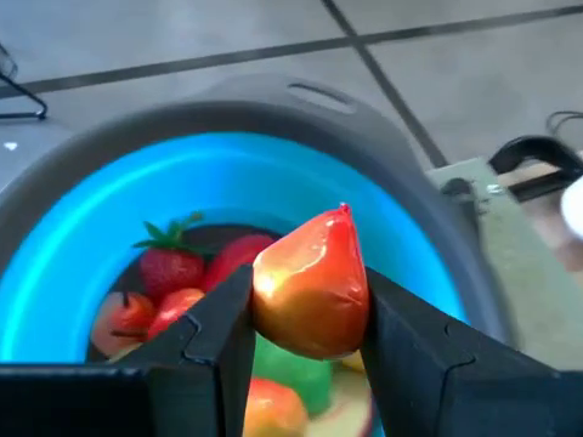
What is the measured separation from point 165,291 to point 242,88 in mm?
103

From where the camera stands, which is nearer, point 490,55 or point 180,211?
point 180,211

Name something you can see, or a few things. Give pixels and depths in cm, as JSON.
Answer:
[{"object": "blue bowl", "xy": [46, 262], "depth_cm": 14.9}, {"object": "red-orange toy fruit", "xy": [310, 282], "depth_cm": 8.3}]

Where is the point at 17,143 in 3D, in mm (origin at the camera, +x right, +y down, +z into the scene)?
(-1008, -275, 1374)

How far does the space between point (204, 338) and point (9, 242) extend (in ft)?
0.371

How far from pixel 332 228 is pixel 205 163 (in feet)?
0.380

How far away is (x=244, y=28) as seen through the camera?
199.8 centimetres

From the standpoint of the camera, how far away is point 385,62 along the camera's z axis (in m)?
2.071

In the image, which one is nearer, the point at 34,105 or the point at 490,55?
the point at 34,105

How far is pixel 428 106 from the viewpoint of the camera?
1948 mm

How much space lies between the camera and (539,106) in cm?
210.1

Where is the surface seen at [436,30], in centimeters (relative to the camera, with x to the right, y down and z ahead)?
(83.1, -108.0, 231.0)

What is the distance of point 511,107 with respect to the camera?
205.7 cm

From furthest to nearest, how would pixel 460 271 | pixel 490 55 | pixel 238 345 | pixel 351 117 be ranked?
pixel 490 55 → pixel 351 117 → pixel 460 271 → pixel 238 345

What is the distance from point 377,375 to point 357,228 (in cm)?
11.9

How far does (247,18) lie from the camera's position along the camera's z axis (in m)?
2.043

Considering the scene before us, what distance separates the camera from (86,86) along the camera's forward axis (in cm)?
158.5

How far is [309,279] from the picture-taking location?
8.3 cm
